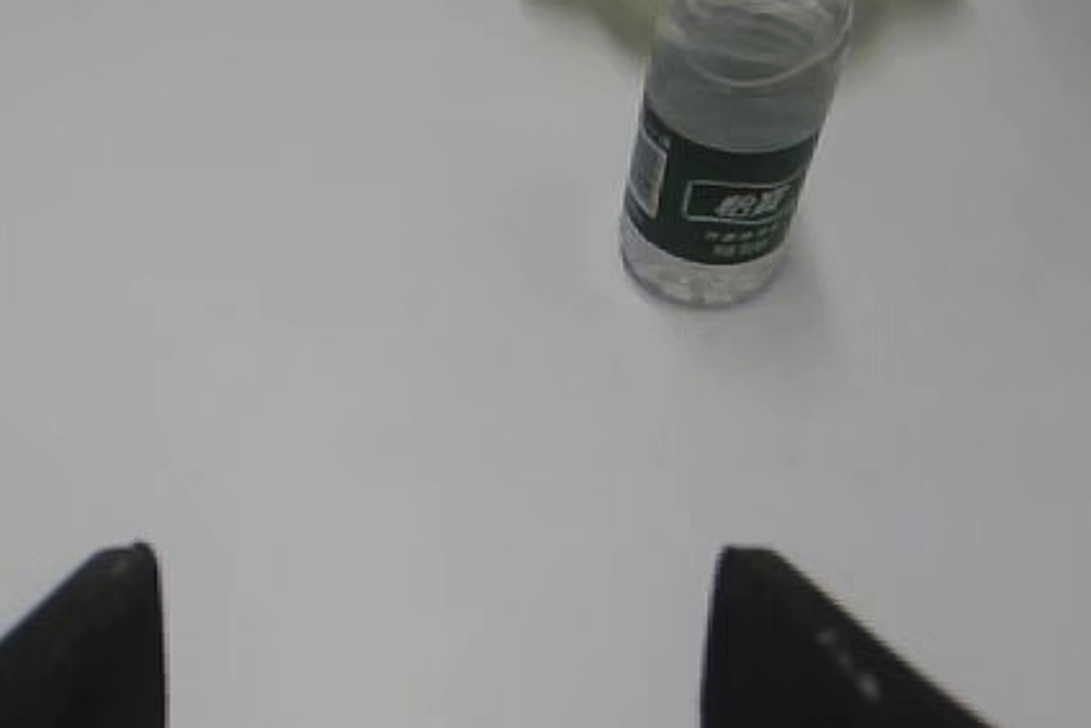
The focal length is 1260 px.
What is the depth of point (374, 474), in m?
0.40
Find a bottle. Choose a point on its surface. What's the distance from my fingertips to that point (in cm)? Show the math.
Where the fingertips would meet: at (430, 671), depth ≈ 12.0 cm
Bottle: at (757, 9), depth ≈ 36.2 cm
Ahead = object depth − fingertip depth = 36.2 − 12.0 = 24.2 cm
Right of the fingertips ≈ 9.8 cm
Down from the fingertips ≈ -11.8 cm
Straight-line distance = √(ahead² + right² + down²) = √(24.2² + 9.8² + (-11.8)²) = 28.7 cm
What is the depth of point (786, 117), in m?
0.38
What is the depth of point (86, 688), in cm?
9.5
